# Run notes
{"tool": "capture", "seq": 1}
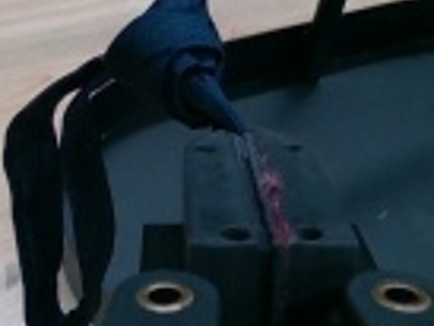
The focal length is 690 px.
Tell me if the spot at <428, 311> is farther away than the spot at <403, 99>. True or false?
False.
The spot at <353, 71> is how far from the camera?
36.0 cm.
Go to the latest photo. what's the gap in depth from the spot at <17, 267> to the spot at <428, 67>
11.2 cm.
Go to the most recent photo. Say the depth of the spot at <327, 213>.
8.6 cm.
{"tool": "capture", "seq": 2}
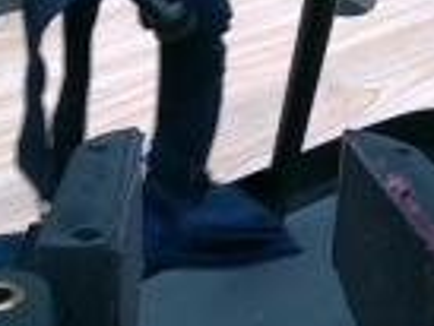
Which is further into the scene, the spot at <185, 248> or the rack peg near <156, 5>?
The spot at <185, 248>.
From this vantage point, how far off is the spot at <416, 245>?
8.0 cm.
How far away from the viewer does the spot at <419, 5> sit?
47.6 cm.
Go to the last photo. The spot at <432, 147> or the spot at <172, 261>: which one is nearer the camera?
The spot at <172, 261>.
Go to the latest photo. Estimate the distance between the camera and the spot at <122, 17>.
44.5 cm.
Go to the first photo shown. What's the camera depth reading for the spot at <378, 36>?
36.5 cm.
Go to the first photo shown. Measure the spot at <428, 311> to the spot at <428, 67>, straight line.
31.9 cm.
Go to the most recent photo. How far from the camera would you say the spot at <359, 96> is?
40.8 cm.
